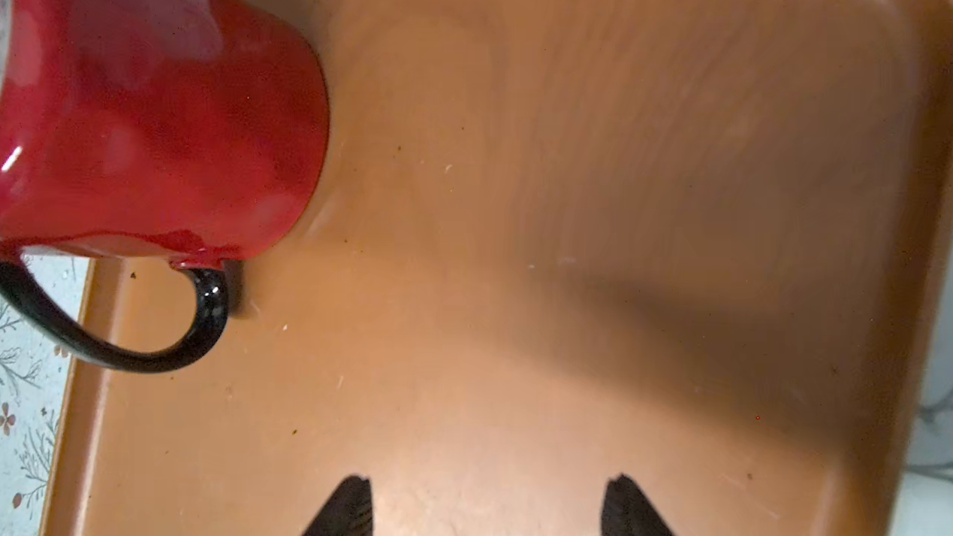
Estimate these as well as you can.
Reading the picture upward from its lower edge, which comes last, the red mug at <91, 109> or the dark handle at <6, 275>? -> The red mug
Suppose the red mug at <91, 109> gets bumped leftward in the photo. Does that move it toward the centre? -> No
